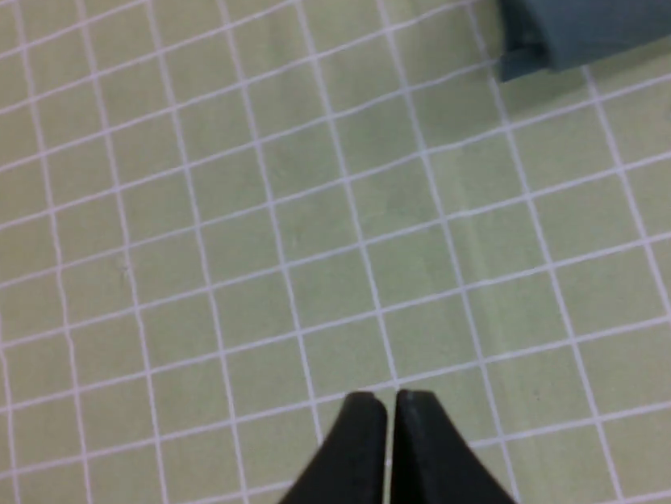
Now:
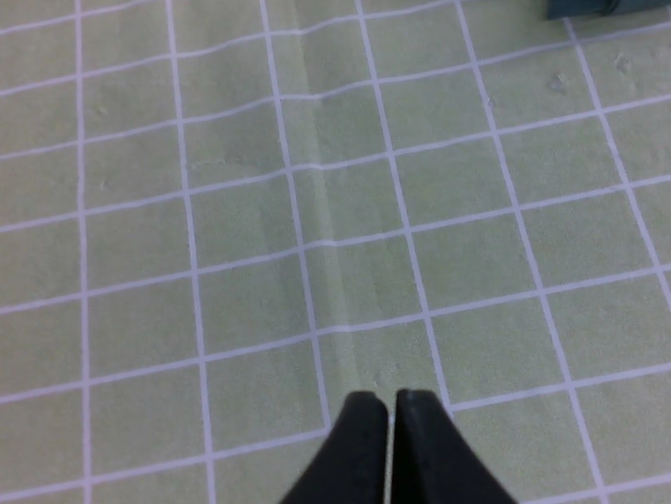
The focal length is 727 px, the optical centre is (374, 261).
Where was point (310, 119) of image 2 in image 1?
[456, 168]
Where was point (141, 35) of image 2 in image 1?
[301, 97]
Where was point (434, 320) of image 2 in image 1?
[580, 345]
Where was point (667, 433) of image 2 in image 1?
out of view
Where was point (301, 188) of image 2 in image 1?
[455, 234]
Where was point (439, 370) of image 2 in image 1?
[587, 387]
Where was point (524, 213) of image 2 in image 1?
[652, 245]
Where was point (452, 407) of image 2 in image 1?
[597, 417]
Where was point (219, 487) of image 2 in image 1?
hidden
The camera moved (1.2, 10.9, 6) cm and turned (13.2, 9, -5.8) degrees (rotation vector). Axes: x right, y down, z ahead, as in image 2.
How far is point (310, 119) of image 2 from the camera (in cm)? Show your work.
Same point in image 1: (456, 168)
Lens distortion: small
With the camera's turn undone = (456, 168) rotated by (-13.2, -9, 5.8) degrees = (341, 339)
Shift in y = 339 - 119 = 220 px
Pixels from centre = 339 - 261 = 78 px
Depth = (focal length * move down - pixels from centre * move ahead) / shift = (727 * 10.9 - 78 * 6) / 220 = (7924.3 - 468) / 220 = 7456.3 / 220 = 33.9 cm
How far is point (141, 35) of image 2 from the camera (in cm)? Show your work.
Same point in image 1: (301, 97)
Lens distortion: small
With the camera's turn undone = (301, 97) rotated by (-13.2, -9, 5.8) degrees = (195, 253)
Shift in y = 253 - 35 = 218 px
Pixels from centre = 253 - 261 = -8 px
Depth = (focal length * move down - pixels from centre * move ahead) / shift = (727 * 10.9 - (-8) * 6) / 218 = (7924.3 - (-48)) / 218 = 7972.3 / 218 = 36.6 cm
